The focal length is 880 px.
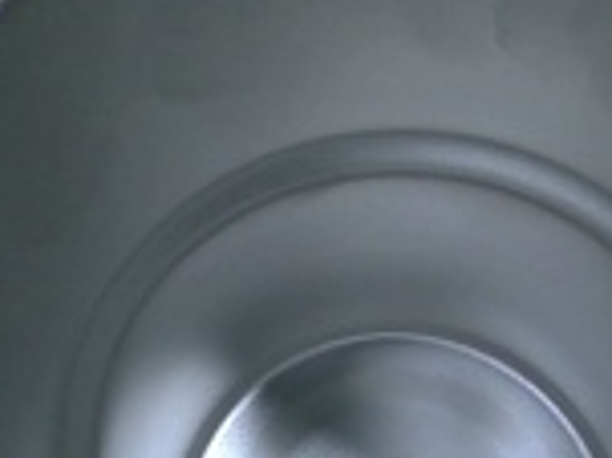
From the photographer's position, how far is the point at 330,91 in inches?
3.38

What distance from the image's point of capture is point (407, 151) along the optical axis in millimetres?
91

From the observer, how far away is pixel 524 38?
0.08m

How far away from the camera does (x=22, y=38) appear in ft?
0.22

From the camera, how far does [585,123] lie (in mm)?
81

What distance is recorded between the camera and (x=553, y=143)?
84 mm

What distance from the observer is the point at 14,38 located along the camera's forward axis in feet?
0.21

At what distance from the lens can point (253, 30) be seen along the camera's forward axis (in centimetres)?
7.9

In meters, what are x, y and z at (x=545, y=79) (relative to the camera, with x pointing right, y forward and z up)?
(0.022, 0.081, 0.014)

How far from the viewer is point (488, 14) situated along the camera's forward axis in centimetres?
7.8
